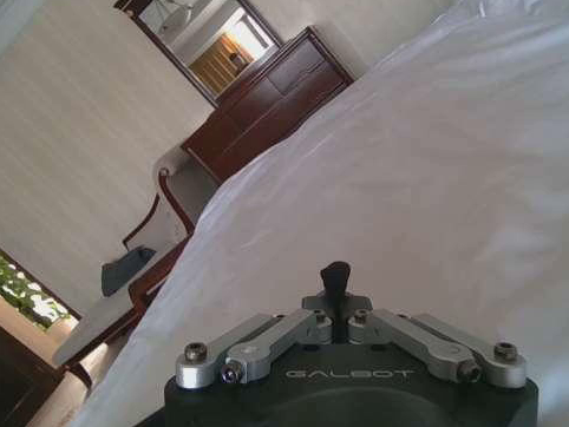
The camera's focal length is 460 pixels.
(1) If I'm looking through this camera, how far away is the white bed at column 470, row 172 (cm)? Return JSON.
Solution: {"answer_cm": 43}
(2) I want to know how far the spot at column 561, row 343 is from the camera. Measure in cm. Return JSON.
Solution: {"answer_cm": 23}
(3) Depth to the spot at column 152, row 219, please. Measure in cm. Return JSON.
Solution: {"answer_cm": 375}
